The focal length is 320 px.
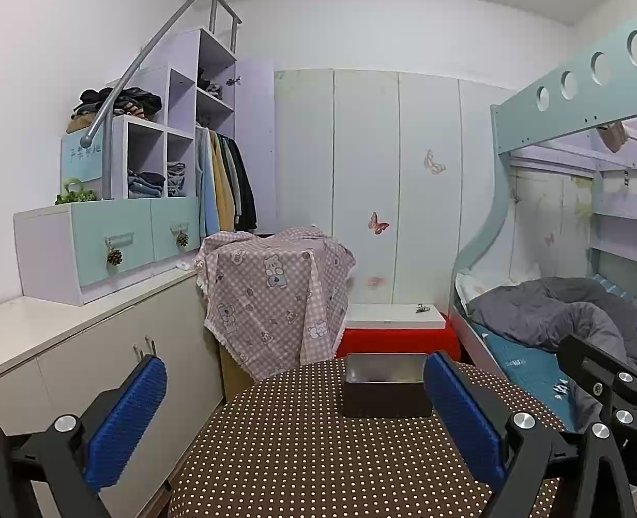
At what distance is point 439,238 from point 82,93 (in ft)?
6.512

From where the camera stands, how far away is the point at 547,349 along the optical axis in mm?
1086

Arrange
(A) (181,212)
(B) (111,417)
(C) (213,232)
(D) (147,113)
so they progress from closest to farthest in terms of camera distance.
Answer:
(B) (111,417)
(D) (147,113)
(A) (181,212)
(C) (213,232)

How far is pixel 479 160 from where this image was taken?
1733 millimetres

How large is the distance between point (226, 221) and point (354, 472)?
1.329 metres

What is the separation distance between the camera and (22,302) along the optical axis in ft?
2.261

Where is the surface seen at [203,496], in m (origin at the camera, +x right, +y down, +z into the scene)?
(-0.126, 0.272, 0.273)

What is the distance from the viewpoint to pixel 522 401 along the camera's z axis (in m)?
0.434

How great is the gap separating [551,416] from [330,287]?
125.2cm

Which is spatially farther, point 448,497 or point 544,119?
point 544,119

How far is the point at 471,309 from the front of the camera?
1.550 meters

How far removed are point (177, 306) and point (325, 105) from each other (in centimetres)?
143.1

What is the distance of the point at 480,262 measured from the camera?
1.827 meters

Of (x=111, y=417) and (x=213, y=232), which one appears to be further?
(x=213, y=232)

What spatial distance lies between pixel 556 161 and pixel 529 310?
1.075 meters

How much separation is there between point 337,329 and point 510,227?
127.1 centimetres

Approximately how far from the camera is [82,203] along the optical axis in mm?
702

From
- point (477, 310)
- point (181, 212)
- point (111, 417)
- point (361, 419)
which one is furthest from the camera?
point (477, 310)

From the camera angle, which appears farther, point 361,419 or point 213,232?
point 213,232

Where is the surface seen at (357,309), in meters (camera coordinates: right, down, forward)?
(0.229, 0.296, 1.863)

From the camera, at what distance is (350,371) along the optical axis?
0.524 m

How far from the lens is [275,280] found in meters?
1.235

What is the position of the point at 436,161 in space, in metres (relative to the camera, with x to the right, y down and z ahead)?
(0.716, -0.583, 1.774)
